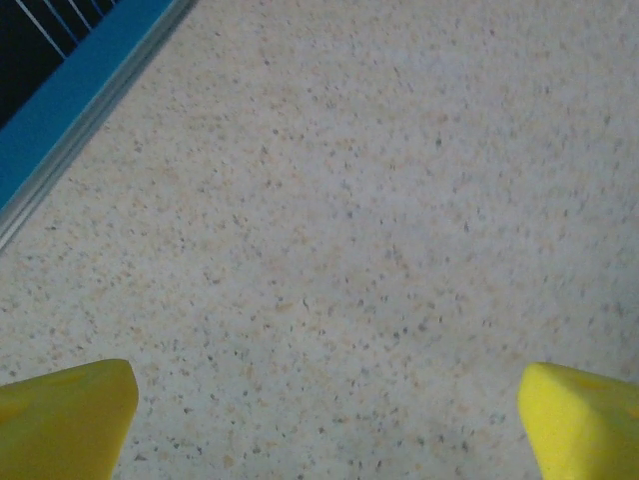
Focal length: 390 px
Input: Give the sideways, vertical and forward/back distances from the fingertips to the blue-edged frame rail seen at [70, 111].
A: left 0.193 metres, down 0.027 metres, forward 0.231 metres
B: left 0.193 metres, up 0.027 metres, forward 0.231 metres
C: right 0.193 metres, down 0.027 metres, forward 0.231 metres
D: right 0.193 metres, up 0.027 metres, forward 0.231 metres
Output: B
